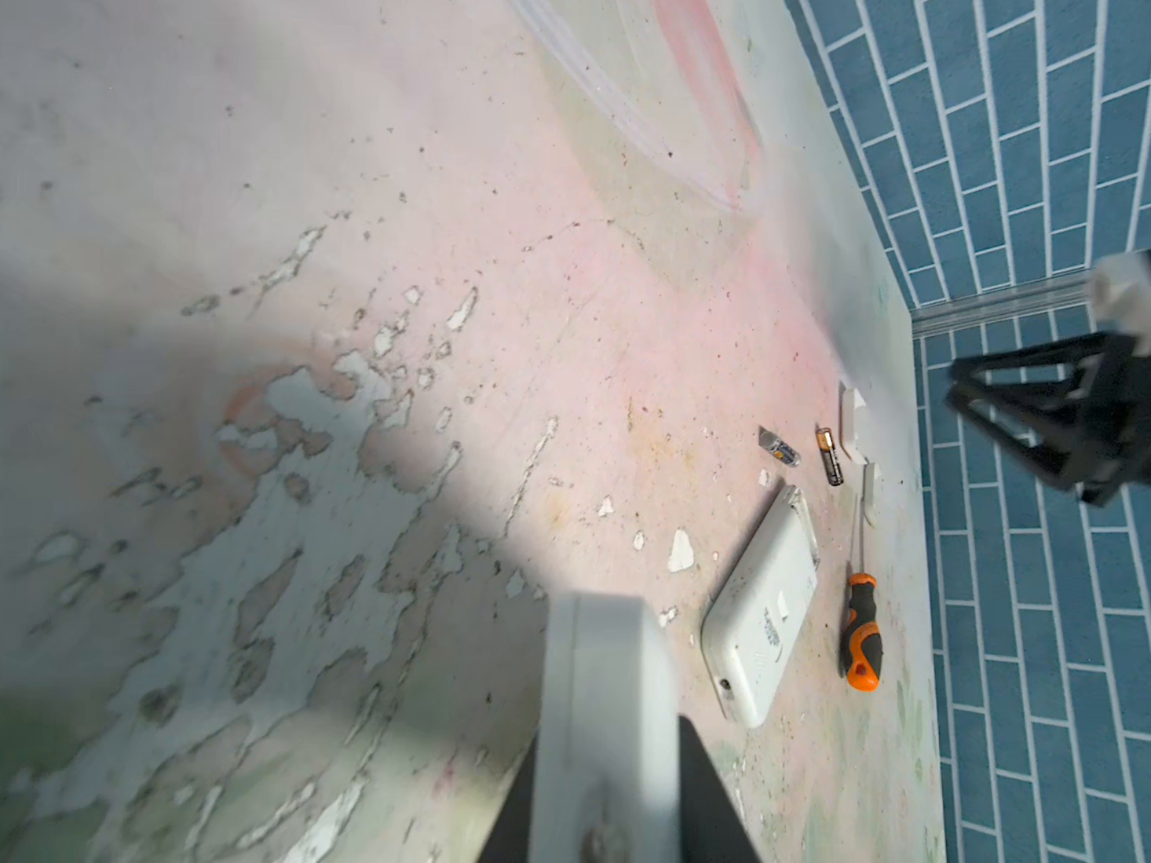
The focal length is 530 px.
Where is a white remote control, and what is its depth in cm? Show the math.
Pixel: (607, 680)
Edge pixels: (538, 727), (678, 727)
Apparent size = 678 - 538 = 140 px
Actual size ≈ 1.9 cm
Depth = focal length * actual size / apparent size = 530 * 1.9 / 140 = 7.2 cm
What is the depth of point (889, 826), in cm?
44.9
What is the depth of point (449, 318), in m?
0.150
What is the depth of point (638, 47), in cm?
25.2
